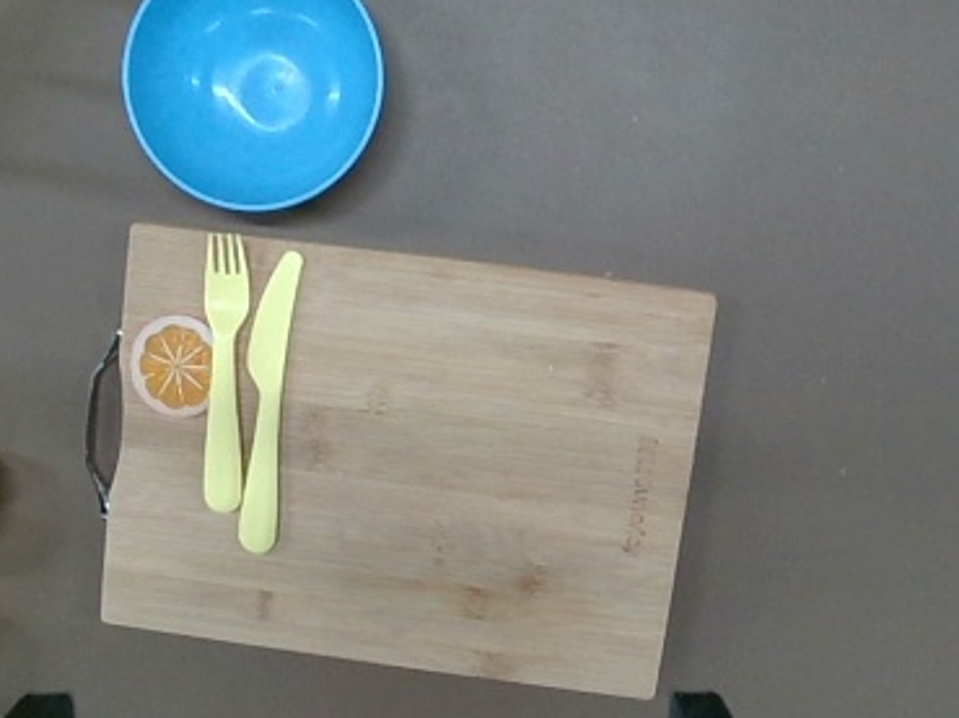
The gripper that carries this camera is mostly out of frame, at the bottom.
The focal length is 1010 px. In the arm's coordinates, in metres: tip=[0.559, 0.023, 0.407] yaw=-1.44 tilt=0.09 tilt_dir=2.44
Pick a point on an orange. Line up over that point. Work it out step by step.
Orange: at (174, 348)
Where the gripper would land: (470, 339)
Offset right in the image ≈ -0.167 m
Offset up in the image ≈ -0.003 m
Image right, in the arm's axes = (cos(yaw), sin(yaw)) = (cos(-1.44), sin(-1.44)) = (0.130, -0.991)
Image up, in the arm's axes = (-sin(yaw), cos(yaw)) = (0.991, 0.130)
Move = offset right × image right + offset up × image up = -0.167 × (0.130, -0.991) + (-0.003) × (0.991, 0.130) = (-0.025, 0.165) m
Goal = tip + move = (0.559, 0.023) + (-0.025, 0.165) = (0.534, 0.188) m
Distance to move = √((-0.025)² + 0.165²) = 0.167 m
Lined up before moving (within 0.02 m)? 0.167 ≥ 0.02, so no
